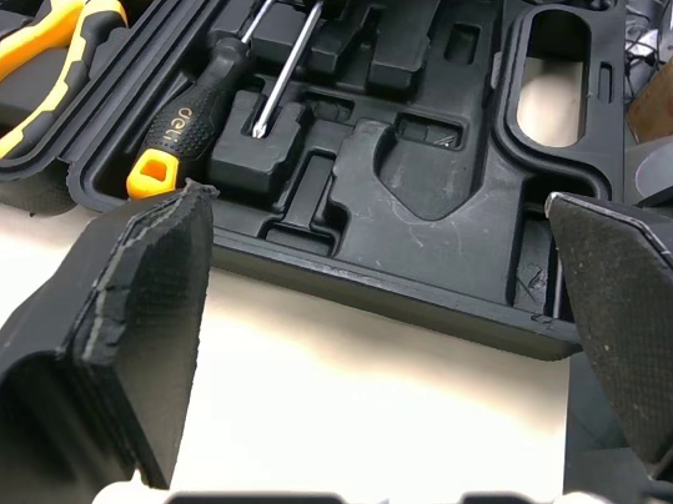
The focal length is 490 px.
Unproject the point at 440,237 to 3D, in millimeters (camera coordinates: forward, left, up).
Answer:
(165, -35, 5)

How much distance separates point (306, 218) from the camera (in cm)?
18.4

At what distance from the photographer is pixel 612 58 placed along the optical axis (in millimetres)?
195

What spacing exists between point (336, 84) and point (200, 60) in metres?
0.059

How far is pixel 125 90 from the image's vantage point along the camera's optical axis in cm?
18.7

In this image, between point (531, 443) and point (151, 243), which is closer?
point (151, 243)

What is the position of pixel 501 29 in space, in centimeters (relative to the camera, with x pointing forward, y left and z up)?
(21.5, -7.5, 10.1)

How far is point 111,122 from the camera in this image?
0.176 meters

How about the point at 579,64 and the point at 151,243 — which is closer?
the point at 151,243

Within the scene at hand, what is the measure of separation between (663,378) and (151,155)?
161 millimetres

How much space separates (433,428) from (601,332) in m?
0.077

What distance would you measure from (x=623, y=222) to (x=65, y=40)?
0.752 feet

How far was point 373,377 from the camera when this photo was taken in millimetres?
153

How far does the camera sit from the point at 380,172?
187 millimetres

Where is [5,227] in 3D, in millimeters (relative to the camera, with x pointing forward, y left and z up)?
(179, 120, 9)

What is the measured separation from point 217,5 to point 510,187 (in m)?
0.149

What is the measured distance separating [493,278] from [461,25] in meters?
0.142

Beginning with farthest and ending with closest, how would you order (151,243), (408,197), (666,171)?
(666,171)
(408,197)
(151,243)

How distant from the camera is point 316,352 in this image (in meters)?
0.158

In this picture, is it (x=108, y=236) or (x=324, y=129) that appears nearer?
(x=108, y=236)

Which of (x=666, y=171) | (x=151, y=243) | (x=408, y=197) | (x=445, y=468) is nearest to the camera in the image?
(x=151, y=243)

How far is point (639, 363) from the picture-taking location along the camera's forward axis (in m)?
0.070

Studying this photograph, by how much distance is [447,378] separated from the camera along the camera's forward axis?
15.4 centimetres
